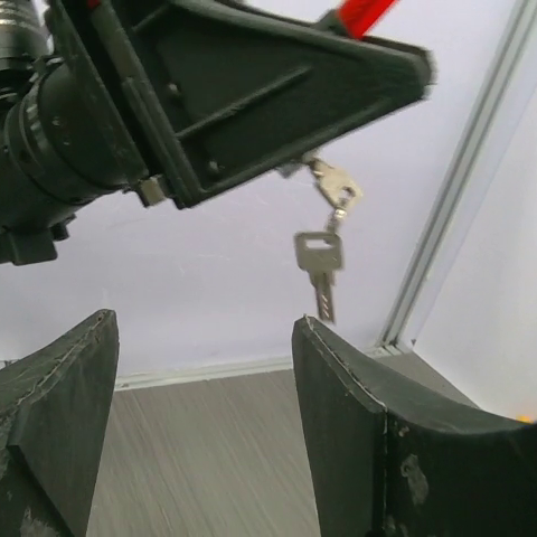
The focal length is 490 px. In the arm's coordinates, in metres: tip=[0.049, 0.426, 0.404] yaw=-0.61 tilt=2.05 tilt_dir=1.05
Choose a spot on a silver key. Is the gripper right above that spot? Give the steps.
Silver key: at (318, 257)
Where the gripper would land: below the picture
Error right in the picture ≈ 0.043 m
Error up in the picture ≈ 0.047 m
Picture right, in the arm's axes = (cos(yaw), sin(yaw)) = (cos(-0.61), sin(-0.61)) = (0.820, -0.573)
Picture up, in the arm's axes = (-sin(yaw), cos(yaw)) = (0.573, 0.820)
Move = error right × picture right + error up × picture up = 0.043 × (0.820, -0.573) + 0.047 × (0.573, 0.820) = (0.062, 0.014) m
Goal = tip + move = (0.049, 0.426) + (0.062, 0.014) = (0.111, 0.440) m
Distance to move = √(0.062² + 0.014²) = 0.064 m
Lined up (within 0.02 m)? 0.064 ≥ 0.02, so no
